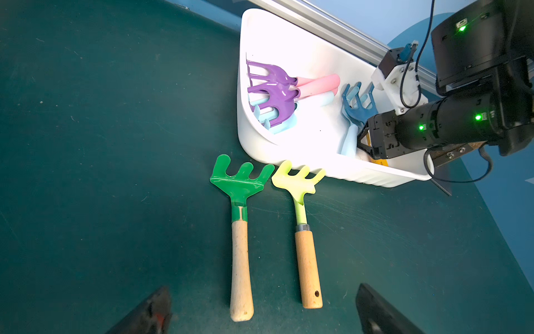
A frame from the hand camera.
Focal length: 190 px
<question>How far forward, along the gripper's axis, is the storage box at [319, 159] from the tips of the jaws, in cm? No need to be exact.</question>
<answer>16 centimetres.</answer>
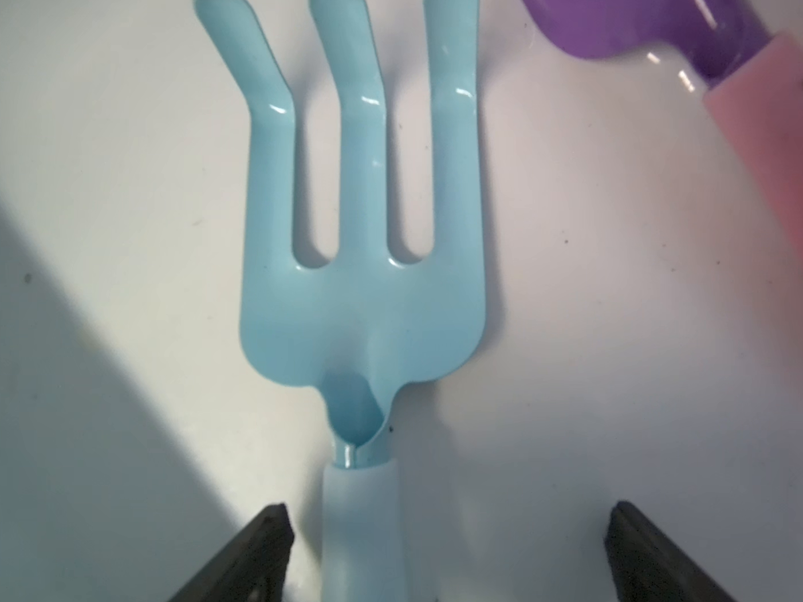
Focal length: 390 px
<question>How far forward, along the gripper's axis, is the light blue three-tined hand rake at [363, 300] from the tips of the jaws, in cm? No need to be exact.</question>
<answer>4 centimetres.</answer>
